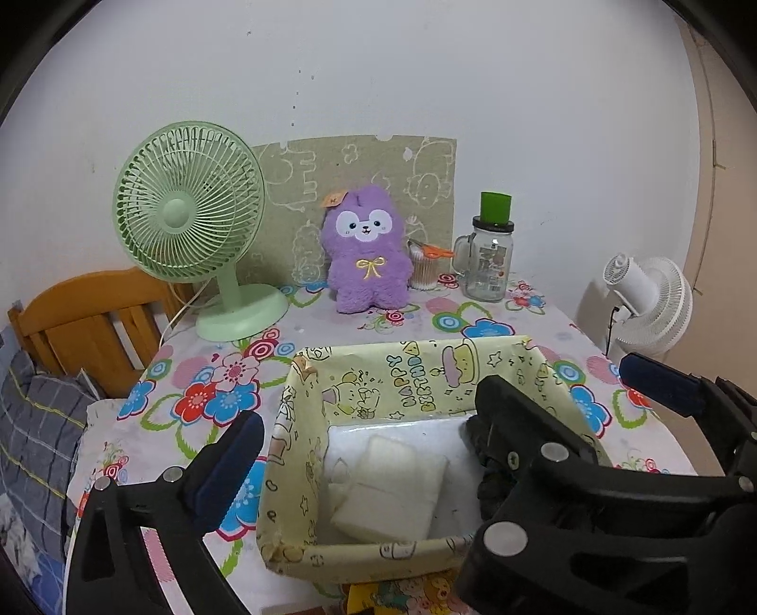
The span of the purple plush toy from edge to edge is 4.6 inches.
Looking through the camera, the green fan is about 9.9 inches away.
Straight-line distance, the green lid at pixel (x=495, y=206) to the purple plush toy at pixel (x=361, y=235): 8.7 inches.
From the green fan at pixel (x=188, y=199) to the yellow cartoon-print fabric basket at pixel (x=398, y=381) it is 11.8 inches.
